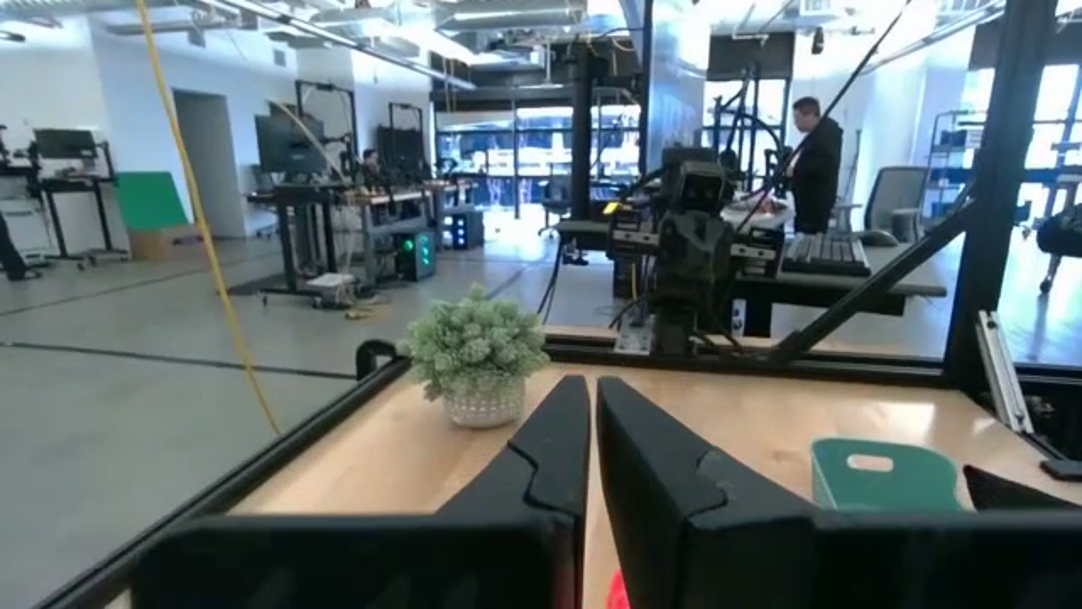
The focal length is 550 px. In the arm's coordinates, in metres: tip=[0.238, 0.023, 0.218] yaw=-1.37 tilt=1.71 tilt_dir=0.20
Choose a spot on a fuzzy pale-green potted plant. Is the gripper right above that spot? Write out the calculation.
Fuzzy pale-green potted plant: pixel (470, 345)
Going straight down, the gripper lands: below the picture
Gap right in the picture: about -0.085 m
Gap up in the picture: about 0.414 m
Picture right, in the arm's axes = (cos(yaw), sin(yaw)) = (cos(-1.37), sin(-1.37)) = (0.199, -0.980)
Picture up, in the arm's axes = (-sin(yaw), cos(yaw)) = (0.980, 0.199)
Move = gap right * picture right + gap up * picture up = -0.085 * (0.199, -0.980) + 0.414 * (0.980, 0.199) = (0.389, 0.166) m
Goal = tip + move = (0.238, 0.023) + (0.389, 0.166) = (0.627, 0.189) m
Distance to move = sqrt(0.389^2 + 0.166^2) = 0.423 m
Lined up (within 0.02 m)? 0.423 >= 0.02, so no
